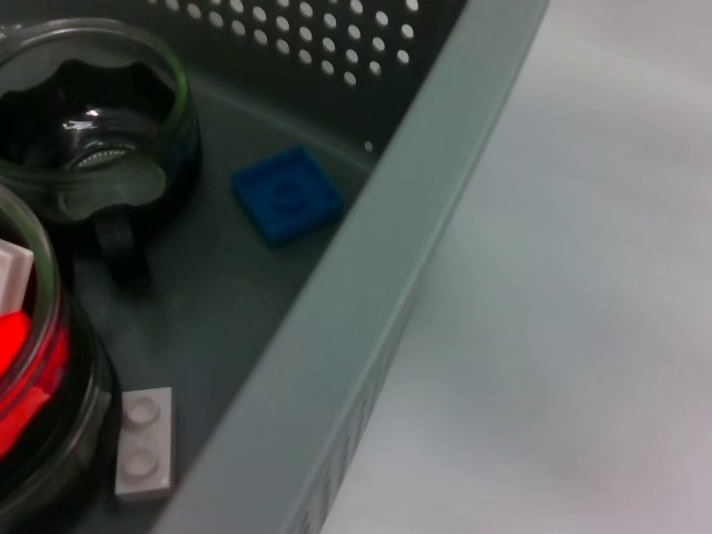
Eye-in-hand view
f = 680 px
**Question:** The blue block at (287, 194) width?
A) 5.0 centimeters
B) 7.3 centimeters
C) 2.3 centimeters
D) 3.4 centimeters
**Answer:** D) 3.4 centimeters

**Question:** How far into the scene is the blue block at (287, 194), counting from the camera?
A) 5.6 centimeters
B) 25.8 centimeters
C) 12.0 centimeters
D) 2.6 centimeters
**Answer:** B) 25.8 centimeters

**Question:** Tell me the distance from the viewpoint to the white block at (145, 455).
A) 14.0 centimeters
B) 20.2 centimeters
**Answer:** B) 20.2 centimeters

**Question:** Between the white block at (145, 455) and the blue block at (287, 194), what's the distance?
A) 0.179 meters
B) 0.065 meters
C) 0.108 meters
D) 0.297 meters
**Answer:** C) 0.108 meters

